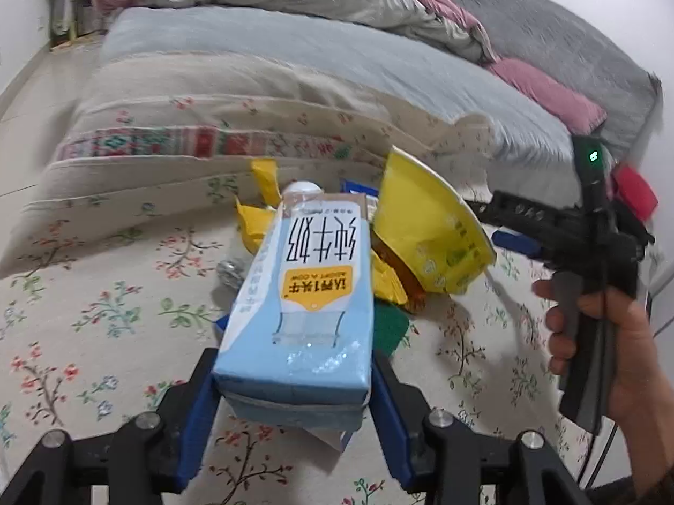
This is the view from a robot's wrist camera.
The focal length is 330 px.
Q1. Looking at the picture, is the blue milk carton near [295, 350] down or up from the yellow crushed cup near [423, 219]? Just say which.
A1. down

Q2. Is the blue milk carton near [295, 350] narrow enough to fit between gripper fingers opened all the way to 0.03 m?
A2. no

Q3. From the camera's view, compared with the yellow crushed cup near [423, 219], is the blue milk carton near [295, 350] right or left?
A3. left

Q4. Quick one: is the blue milk carton near [295, 350] closer to the lens than the yellow crushed cup near [423, 219], or farther?
A4. closer

